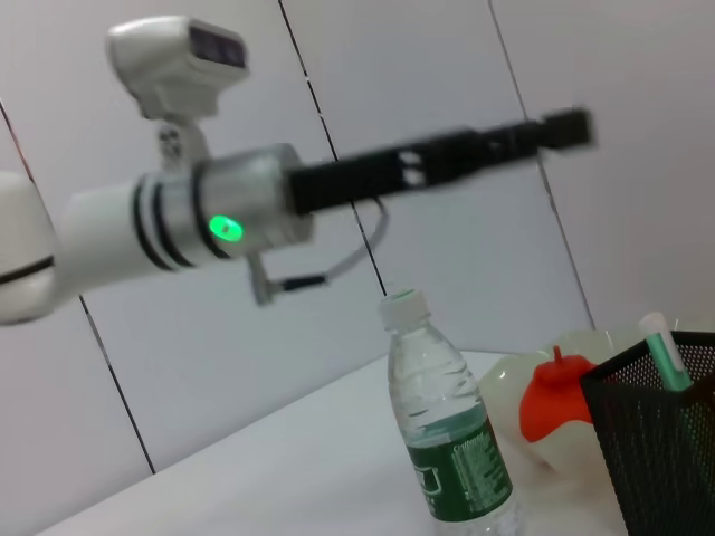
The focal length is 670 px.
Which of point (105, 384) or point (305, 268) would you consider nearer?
point (105, 384)

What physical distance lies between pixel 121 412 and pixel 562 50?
0.677 metres

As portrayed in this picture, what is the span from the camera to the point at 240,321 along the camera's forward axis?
0.949 m

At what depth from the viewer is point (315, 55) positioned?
0.967 m

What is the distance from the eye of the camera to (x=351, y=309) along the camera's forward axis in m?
1.021

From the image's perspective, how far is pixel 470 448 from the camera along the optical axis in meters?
0.435

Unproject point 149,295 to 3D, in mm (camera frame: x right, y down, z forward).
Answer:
(-285, 34, 899)

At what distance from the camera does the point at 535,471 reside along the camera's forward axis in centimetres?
52.9

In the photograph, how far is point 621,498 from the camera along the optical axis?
391mm

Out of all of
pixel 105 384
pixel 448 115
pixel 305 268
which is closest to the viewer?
pixel 448 115

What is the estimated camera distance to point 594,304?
2.247 feet

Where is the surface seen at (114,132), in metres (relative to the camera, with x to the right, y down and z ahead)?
(-0.325, -0.178, 0.886)

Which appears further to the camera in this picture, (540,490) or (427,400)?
(540,490)

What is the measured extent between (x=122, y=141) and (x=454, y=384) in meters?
0.636

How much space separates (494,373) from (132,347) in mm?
499

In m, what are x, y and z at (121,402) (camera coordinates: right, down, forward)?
(-0.314, 0.172, 0.880)

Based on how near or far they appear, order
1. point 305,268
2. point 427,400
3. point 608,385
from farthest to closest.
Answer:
point 305,268 → point 427,400 → point 608,385

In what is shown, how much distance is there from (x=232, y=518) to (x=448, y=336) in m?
0.409

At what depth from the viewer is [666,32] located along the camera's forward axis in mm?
518

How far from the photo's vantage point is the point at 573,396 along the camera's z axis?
0.519 metres

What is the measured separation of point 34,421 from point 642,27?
2.581 feet

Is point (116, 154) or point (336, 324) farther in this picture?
point (336, 324)

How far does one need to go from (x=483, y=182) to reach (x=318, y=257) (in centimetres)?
32.4
